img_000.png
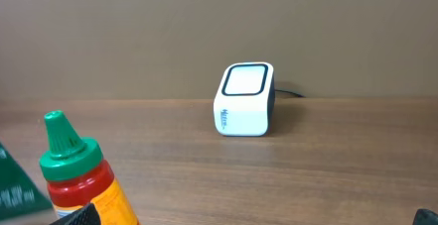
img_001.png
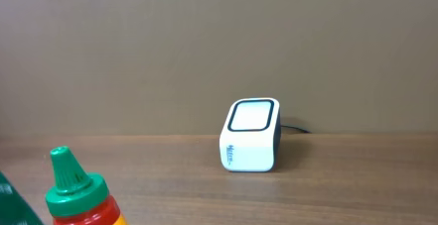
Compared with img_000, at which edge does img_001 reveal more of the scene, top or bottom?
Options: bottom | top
top
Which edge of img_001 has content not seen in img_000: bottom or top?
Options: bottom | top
top
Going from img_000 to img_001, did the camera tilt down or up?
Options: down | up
up
